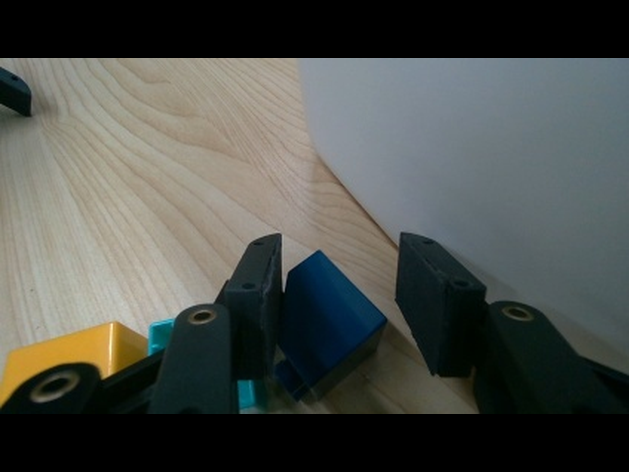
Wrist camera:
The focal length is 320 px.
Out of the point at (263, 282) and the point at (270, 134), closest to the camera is the point at (263, 282).
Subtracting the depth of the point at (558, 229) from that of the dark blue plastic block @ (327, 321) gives 2.5 cm.
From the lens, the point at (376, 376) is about 11.3 cm away.
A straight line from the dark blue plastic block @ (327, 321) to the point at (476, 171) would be 5.1 cm long.
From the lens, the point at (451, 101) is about 6.7 cm away.
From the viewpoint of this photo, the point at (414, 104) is 7.7 cm away.
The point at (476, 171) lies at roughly 7.1 cm from the camera.
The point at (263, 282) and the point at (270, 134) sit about 13.5 cm from each other.
